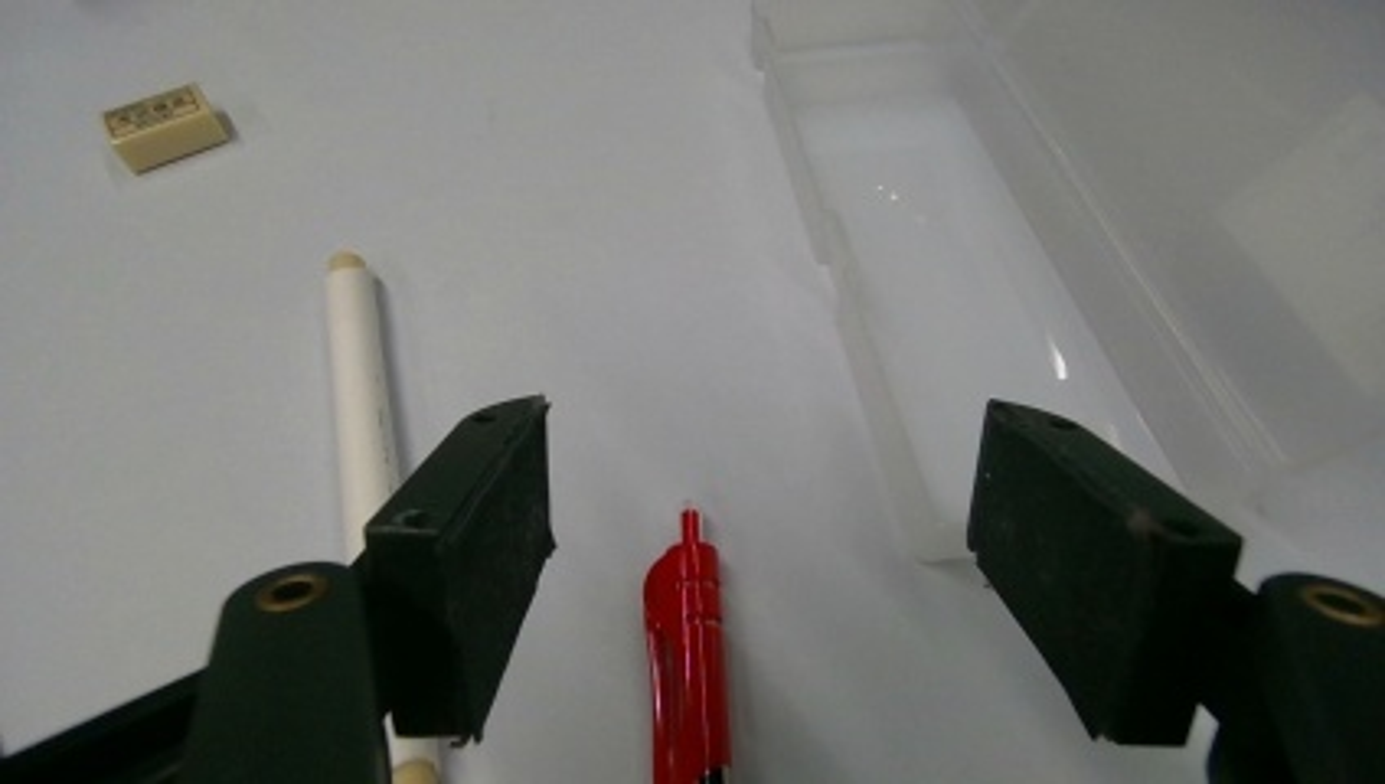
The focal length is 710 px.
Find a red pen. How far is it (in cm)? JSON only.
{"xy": [687, 651], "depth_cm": 13.7}
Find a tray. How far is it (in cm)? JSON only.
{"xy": [912, 210], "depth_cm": 22.1}
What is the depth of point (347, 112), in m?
0.259
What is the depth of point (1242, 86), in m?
0.241
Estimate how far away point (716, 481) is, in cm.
16.9
